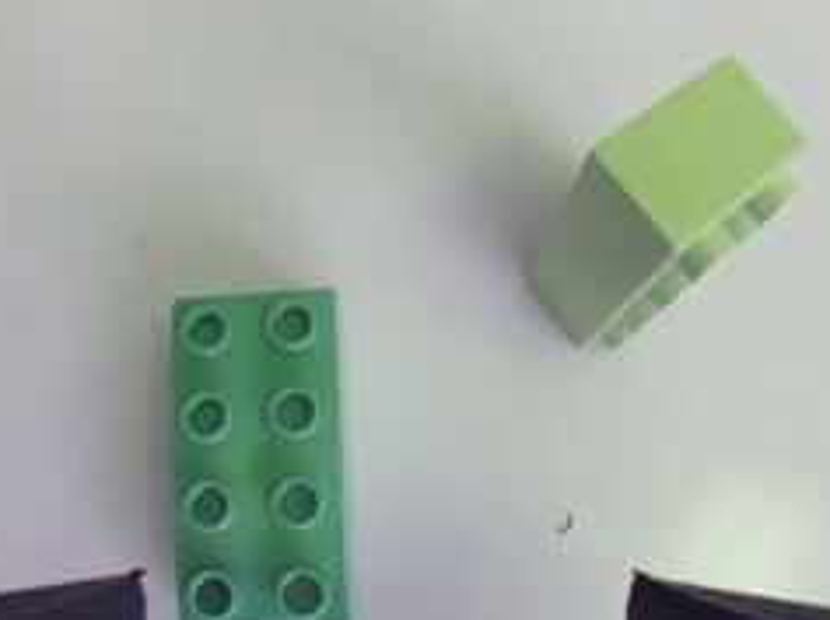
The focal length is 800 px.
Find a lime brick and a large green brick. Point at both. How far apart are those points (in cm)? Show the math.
Lime brick: at (670, 204), depth ≈ 10.3 cm
Large green brick: at (257, 460), depth ≈ 14.0 cm
Difference across the image ≈ 7.3 cm
Depth difference = 14.0 - 10.3 = 3.7 cm
Total distance = sqrt(difference across the image^2 + depth difference^2) = sqrt(7.3^2 + 3.7^2) = 8.2 cm
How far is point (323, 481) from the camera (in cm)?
13.9
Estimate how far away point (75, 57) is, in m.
0.178
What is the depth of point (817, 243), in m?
0.168
